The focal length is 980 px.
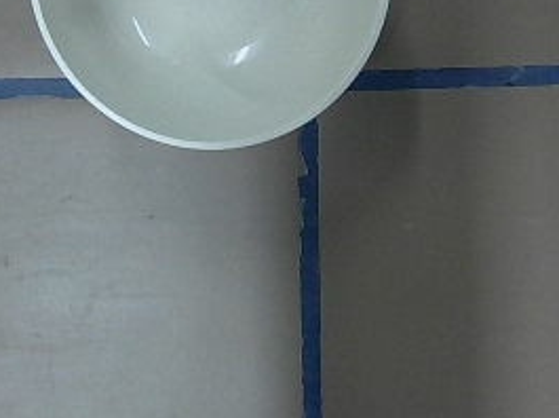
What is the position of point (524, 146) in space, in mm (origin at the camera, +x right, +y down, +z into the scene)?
(108, -28, 432)

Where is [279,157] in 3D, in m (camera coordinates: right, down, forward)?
(0.000, -0.023, 0.428)

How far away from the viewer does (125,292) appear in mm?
441

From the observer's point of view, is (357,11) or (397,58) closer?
(357,11)

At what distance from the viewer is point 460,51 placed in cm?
41.9

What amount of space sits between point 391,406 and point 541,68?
0.169 meters

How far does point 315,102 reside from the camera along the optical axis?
38.0 centimetres

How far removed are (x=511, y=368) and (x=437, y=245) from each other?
7.1cm

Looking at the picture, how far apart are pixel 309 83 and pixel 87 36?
0.093 meters

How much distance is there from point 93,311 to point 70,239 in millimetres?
35

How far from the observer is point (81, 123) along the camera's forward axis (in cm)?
41.9

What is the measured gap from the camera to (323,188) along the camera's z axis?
1.421 ft

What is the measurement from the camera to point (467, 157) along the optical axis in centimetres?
43.2

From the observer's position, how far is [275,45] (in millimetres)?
407

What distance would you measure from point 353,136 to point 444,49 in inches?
2.11

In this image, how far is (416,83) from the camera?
1.390ft

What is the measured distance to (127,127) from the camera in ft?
1.276

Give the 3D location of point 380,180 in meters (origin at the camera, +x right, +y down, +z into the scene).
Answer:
(0.045, -0.013, 0.433)

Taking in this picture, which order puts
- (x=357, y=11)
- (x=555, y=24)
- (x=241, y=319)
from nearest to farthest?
1. (x=357, y=11)
2. (x=555, y=24)
3. (x=241, y=319)

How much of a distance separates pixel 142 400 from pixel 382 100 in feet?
0.578

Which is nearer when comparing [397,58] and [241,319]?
[397,58]

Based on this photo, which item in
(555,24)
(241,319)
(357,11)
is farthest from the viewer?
(241,319)
